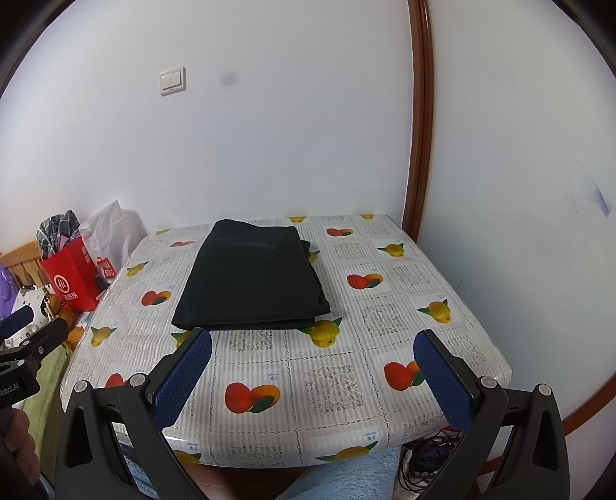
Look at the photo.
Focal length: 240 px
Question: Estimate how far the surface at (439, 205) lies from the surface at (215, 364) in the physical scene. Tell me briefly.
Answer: ~750 millimeters

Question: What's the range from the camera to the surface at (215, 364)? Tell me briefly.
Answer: It's roughly 327 millimeters from the lens.

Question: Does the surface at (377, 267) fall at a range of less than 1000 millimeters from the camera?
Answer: Yep

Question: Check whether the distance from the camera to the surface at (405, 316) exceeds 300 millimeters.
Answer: Yep

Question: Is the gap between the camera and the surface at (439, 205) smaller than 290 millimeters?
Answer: Nope

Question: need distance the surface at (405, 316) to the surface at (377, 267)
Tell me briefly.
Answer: I'd say 163 millimeters.

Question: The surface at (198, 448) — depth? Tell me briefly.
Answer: Maybe 210 millimeters.

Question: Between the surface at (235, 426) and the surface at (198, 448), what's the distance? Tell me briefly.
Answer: I get 63 millimeters.

